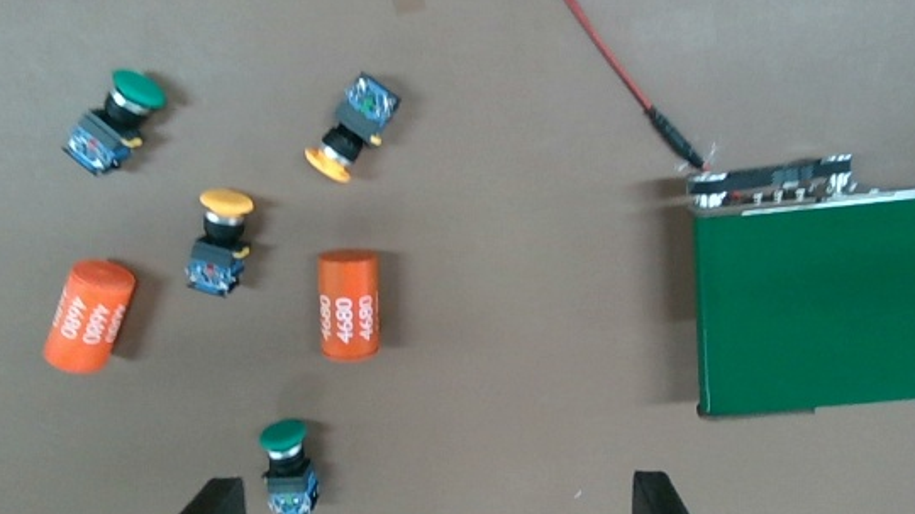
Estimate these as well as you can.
Operator: Answer up or down. In the frame, which way is the green button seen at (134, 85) from the orange cylinder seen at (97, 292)?
Robot: Up.
Operator: camera fixed. does the green button move left or right to get centred horizontally?
Robot: Right.
Operator: Please say which way the orange cylinder must be moved horizontally for it to be centred in this photo.
Robot: Right.
